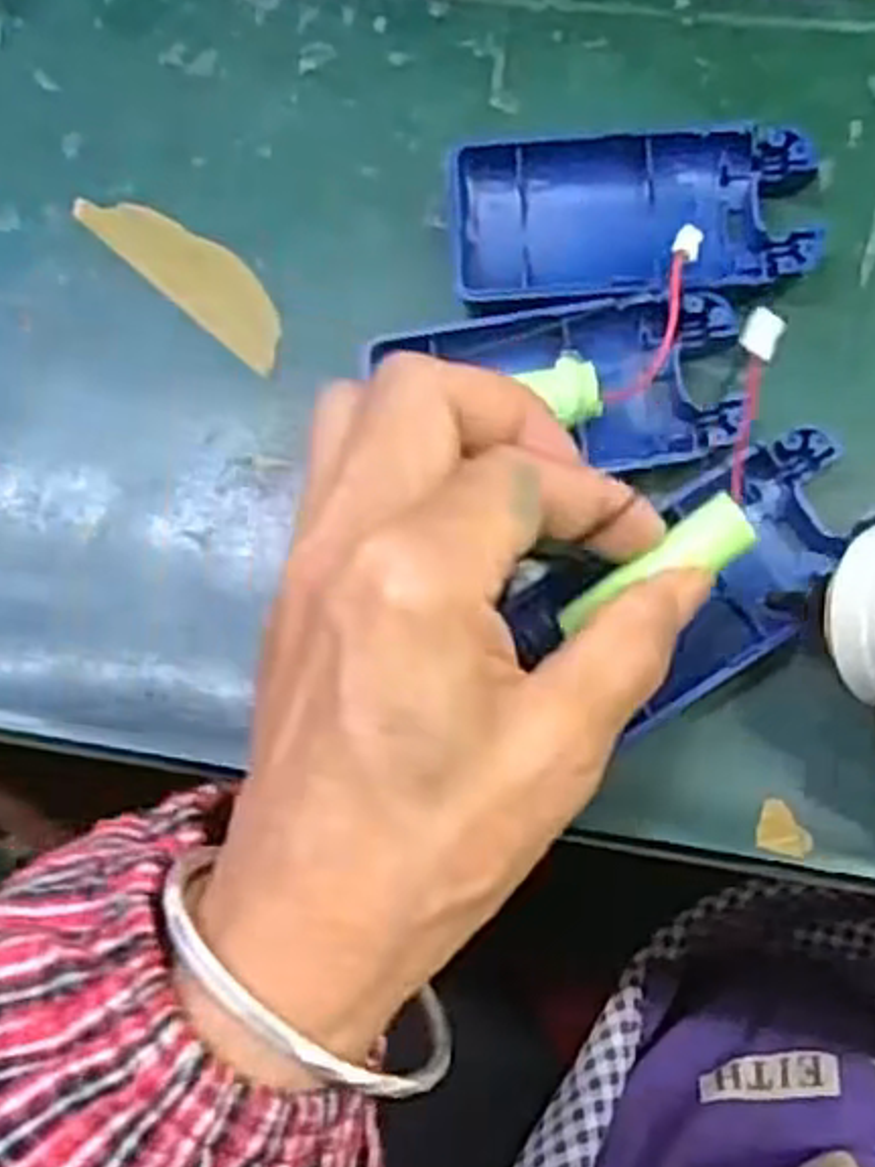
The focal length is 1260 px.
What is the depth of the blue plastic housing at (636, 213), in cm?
33.2
